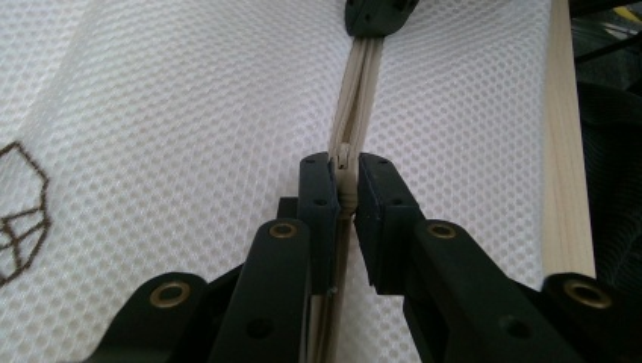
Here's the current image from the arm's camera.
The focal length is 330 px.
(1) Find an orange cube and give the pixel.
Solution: I'd need a view that shows the orange cube, and this one doesn't.
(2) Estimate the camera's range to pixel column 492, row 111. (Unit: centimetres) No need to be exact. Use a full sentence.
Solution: Seen from the camera, pixel column 492, row 111 lies at a depth of 14 cm.
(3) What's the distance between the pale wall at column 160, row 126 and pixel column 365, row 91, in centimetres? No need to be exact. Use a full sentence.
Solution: I can't answer that: there isn't a pale wall in the photo.
